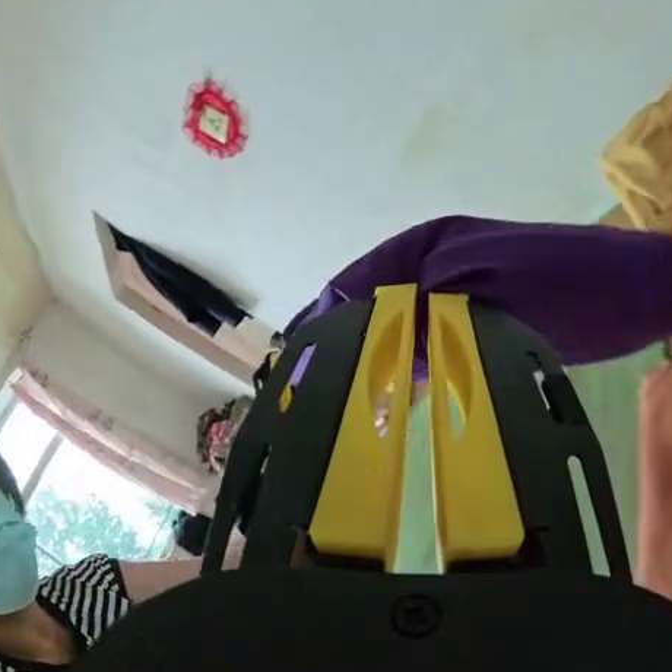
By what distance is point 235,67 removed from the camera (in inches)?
47.94

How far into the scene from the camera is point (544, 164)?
3.485ft

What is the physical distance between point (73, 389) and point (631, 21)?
18.241ft

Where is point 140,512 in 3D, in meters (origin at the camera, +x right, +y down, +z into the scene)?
(-2.372, 2.071, 4.512)

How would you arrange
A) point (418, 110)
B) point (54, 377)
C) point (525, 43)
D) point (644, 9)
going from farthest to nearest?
point (54, 377) > point (418, 110) > point (525, 43) > point (644, 9)

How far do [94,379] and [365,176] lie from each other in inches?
176.52

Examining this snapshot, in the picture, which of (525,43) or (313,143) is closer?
(525,43)

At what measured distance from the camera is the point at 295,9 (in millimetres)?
971

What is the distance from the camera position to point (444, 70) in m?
0.96

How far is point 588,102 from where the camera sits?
2.773ft

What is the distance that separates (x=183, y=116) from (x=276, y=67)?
0.54 m

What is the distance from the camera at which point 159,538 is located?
446.8cm

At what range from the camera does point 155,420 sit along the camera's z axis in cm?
465.2

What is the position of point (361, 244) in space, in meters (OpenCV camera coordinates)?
(0.099, -0.371, 1.664)

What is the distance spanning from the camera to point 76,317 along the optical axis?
4.68 metres

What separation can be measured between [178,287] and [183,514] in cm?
323.0

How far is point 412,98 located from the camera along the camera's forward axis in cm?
107.3

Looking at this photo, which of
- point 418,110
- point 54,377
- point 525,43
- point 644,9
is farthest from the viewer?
point 54,377

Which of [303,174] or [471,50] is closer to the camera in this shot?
[471,50]

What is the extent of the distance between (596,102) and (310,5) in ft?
2.78

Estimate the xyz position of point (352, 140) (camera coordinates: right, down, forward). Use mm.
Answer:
(38, -647, 1291)

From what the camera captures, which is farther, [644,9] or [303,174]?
[303,174]

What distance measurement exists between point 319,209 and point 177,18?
90.5 cm
